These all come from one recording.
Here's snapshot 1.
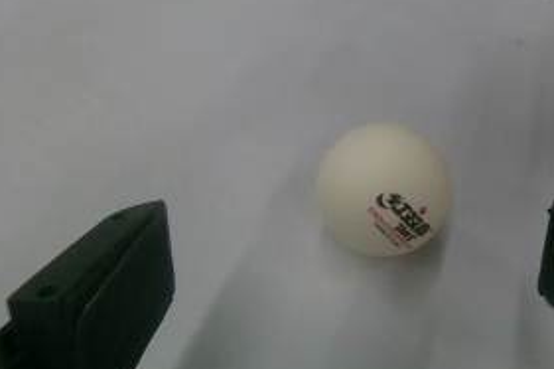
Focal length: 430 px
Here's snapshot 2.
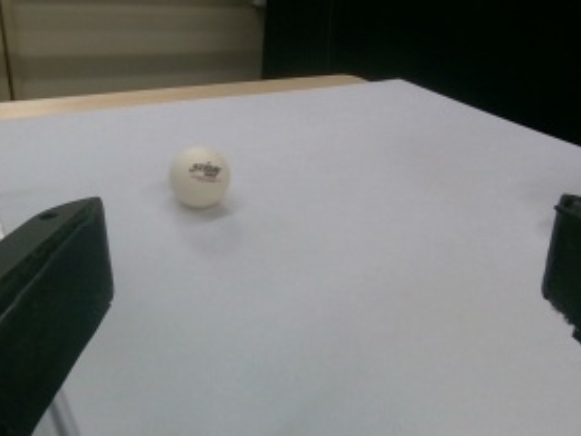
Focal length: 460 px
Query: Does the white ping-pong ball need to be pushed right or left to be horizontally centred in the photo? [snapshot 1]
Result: left
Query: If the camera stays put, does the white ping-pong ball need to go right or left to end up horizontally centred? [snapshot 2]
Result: right
